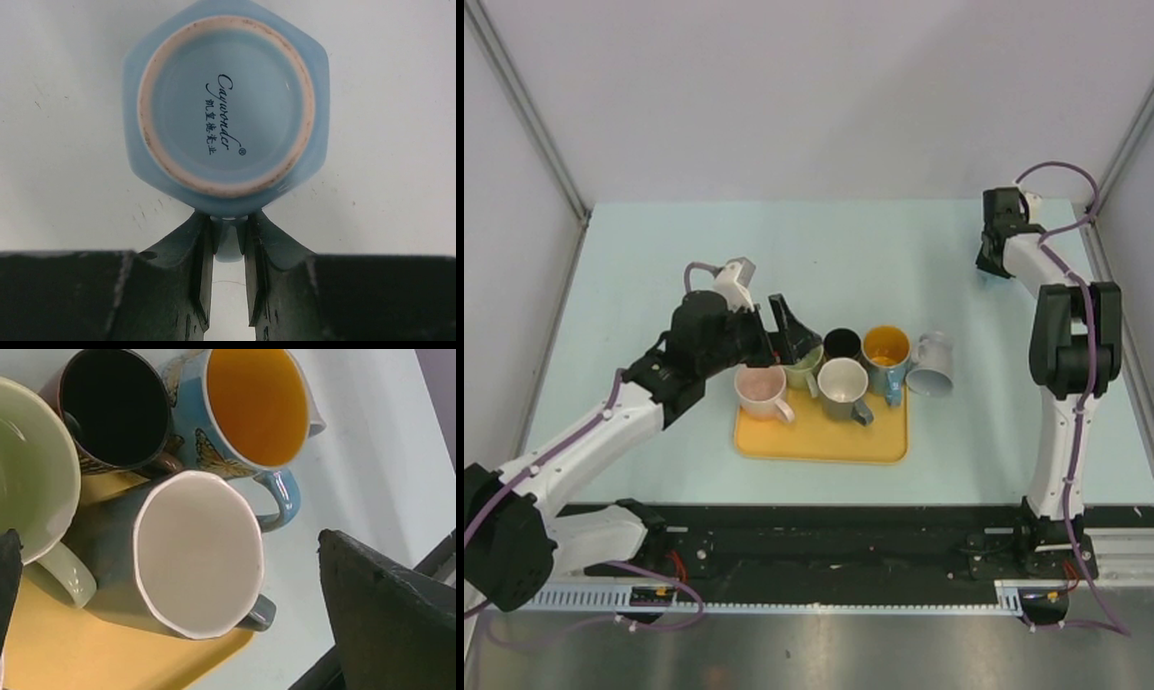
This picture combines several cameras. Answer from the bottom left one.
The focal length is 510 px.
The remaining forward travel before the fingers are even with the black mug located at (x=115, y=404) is 14.1 cm.
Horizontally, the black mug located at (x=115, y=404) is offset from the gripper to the left.
